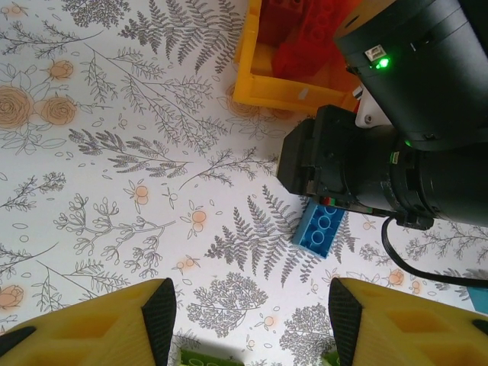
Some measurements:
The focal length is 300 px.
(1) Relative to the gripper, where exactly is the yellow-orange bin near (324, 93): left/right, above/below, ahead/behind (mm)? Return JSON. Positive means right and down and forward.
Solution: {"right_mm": 71, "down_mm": -26, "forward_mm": 222}
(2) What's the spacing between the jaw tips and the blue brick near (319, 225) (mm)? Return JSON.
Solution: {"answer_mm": 204}
